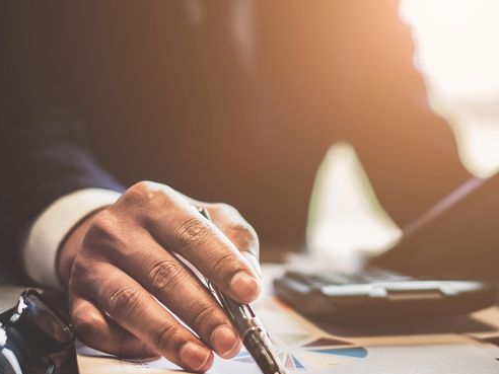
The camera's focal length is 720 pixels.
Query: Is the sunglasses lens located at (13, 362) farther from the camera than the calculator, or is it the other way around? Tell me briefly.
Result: My answer is the calculator.
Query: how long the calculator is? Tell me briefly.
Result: 16.0 cm, roughly.
